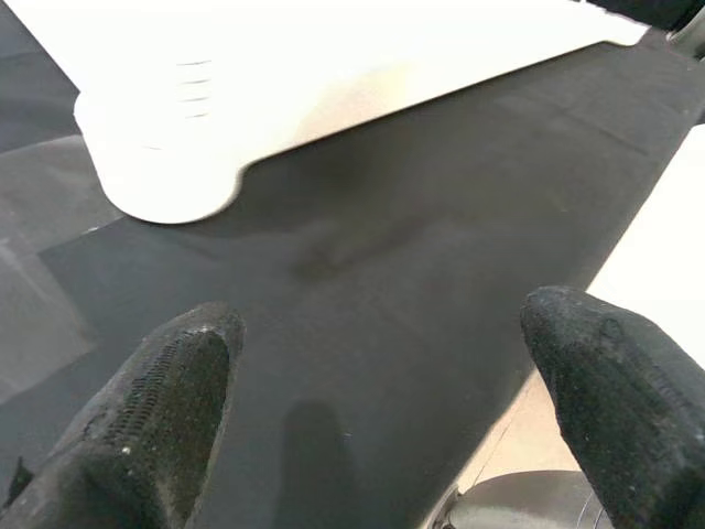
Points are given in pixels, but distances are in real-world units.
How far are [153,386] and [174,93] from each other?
122mm

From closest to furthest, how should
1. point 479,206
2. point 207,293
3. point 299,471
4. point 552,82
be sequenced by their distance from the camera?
point 299,471 < point 207,293 < point 479,206 < point 552,82

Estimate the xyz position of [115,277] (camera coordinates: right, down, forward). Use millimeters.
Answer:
(-86, 5, 160)

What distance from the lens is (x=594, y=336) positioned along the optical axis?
7.6cm

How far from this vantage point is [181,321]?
8.4 cm

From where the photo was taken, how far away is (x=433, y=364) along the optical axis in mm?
171

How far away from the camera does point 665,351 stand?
0.067m

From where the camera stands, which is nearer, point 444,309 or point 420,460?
point 420,460

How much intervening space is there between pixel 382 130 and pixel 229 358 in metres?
0.204

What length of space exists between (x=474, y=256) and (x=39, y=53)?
250 millimetres

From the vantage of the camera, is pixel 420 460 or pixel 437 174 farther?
pixel 437 174

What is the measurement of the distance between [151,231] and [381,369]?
105mm

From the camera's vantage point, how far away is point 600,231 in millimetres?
253

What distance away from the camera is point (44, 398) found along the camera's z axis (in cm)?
13.0

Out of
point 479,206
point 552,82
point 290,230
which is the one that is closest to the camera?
point 290,230

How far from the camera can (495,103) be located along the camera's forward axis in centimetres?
31.7

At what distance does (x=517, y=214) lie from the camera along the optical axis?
24.4 cm

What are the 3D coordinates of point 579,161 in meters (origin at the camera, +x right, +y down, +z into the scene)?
(0.149, -0.067, 0.295)

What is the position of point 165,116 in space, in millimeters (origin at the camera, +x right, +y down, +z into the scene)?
(-68, -53, 160)

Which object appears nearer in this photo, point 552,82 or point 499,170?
point 499,170

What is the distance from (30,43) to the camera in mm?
241

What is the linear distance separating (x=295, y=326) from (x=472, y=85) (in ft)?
0.806

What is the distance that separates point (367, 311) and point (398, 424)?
46mm
